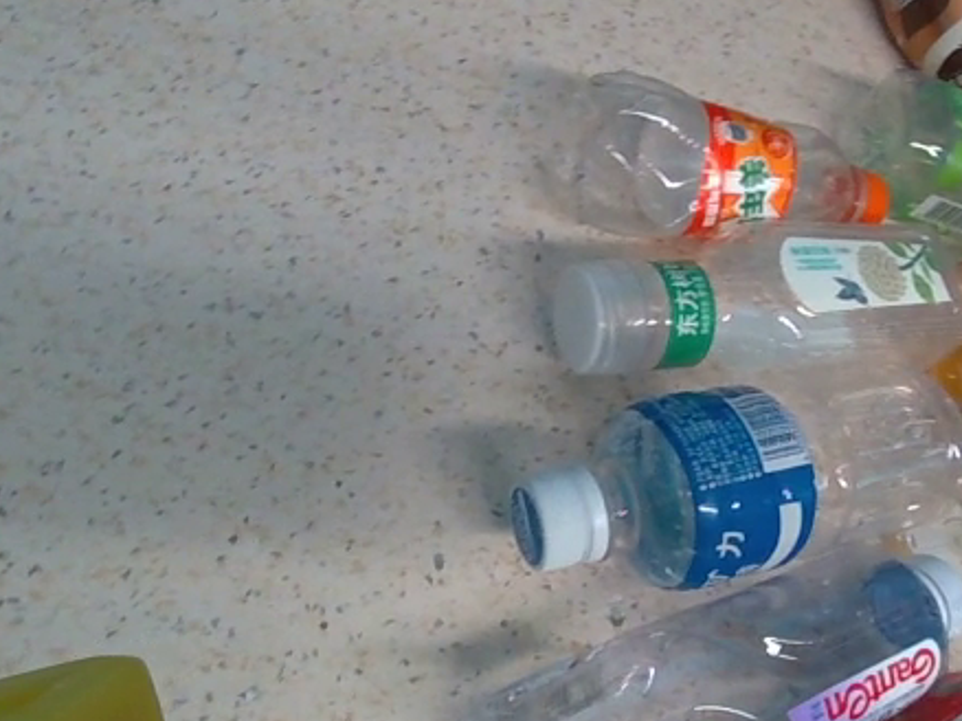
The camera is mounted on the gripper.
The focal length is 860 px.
How do I get the blue-labelled bottle at (x=712, y=486) to the location of the purple label at (x=868, y=697)? Answer in camera directions: left/right, up/down, forward/back. Use mm.
48 right, 64 down and 3 forward
For reaching the red-labelled bottle at (x=756, y=697), does the blue-labelled bottle at (x=712, y=486) go up or down in the picture?
down
Does the red-labelled bottle at (x=756, y=697) have to move left or right to be centred horizontally in the picture?
left
